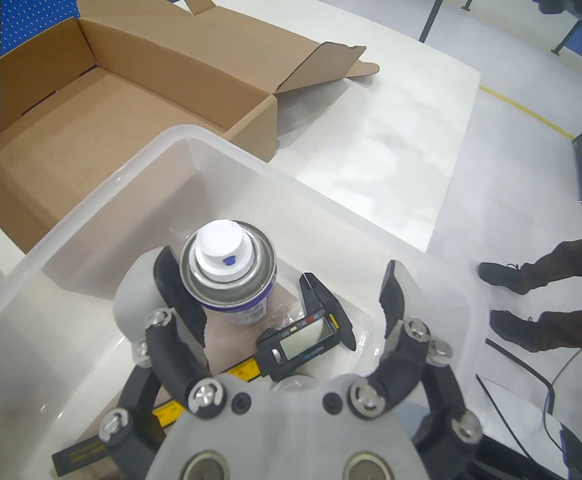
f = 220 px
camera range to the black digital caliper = 0.16 m
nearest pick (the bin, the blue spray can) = The blue spray can
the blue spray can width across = 0.05 m
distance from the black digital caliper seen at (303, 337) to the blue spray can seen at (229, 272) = 0.10 m
